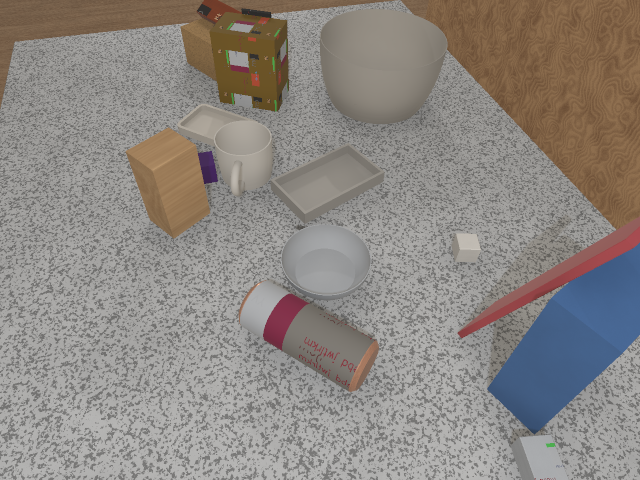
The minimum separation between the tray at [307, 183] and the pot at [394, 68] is 6.9 cm.
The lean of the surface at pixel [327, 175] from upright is 90°.
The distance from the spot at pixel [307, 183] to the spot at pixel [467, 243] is 22.1 cm.
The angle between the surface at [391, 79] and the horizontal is 88°.
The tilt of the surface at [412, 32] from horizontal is 86°.
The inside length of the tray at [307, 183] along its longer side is 12.4 cm.
